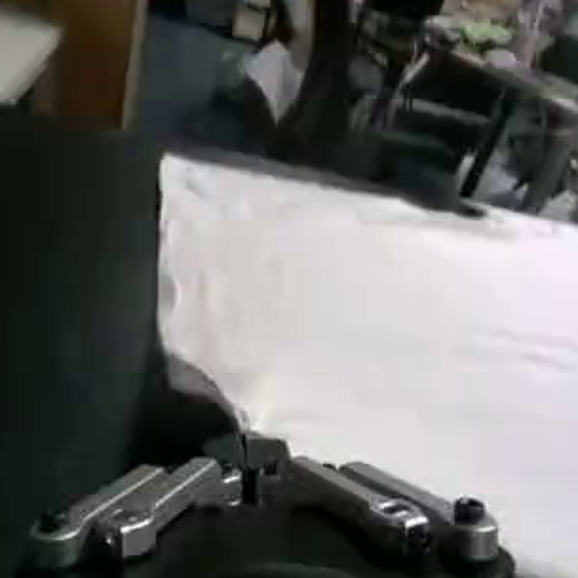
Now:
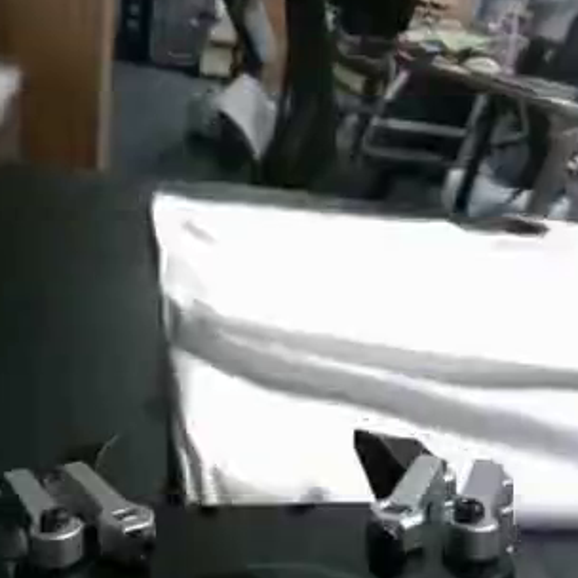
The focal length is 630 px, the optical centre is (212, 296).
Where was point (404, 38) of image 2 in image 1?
[430, 23]
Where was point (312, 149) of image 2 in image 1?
[325, 125]
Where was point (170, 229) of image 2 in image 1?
[172, 182]
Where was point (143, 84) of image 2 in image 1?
[176, 41]
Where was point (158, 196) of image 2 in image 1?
[167, 158]
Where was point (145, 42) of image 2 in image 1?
out of view
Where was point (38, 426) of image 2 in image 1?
[62, 303]
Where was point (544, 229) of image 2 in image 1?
[484, 213]
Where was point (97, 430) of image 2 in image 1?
[101, 310]
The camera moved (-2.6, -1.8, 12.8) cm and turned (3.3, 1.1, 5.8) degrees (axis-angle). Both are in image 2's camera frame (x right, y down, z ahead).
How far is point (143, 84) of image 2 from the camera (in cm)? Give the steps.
In image 1: (176, 41)
Lens distortion: small
With the camera's turn undone = (176, 41) rotated by (-3.3, -1.1, -5.8) degrees = (141, 87)
Disparity in y = 87 - 84 = 3 px, too small to triangulate
Depth by eye ≈ 511.0 cm
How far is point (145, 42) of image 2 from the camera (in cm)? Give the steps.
In image 1: out of view, so can't triangulate
Depth by eye ≈ 587.1 cm
